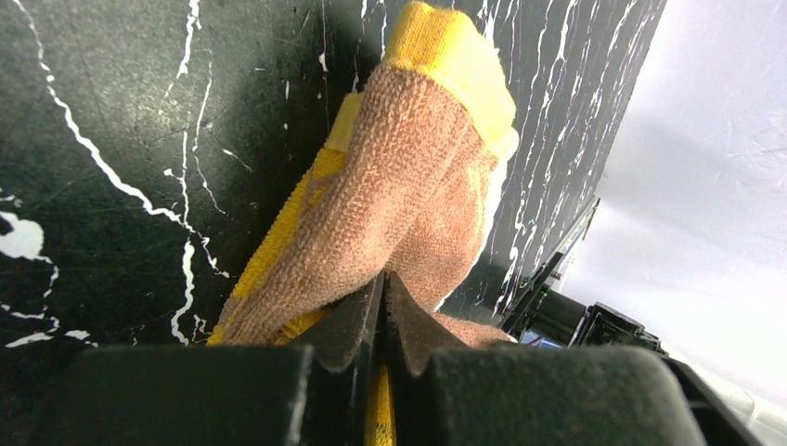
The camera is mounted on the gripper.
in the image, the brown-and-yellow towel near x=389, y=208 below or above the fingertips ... above
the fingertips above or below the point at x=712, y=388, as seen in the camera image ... above
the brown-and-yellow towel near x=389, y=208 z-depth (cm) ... 10
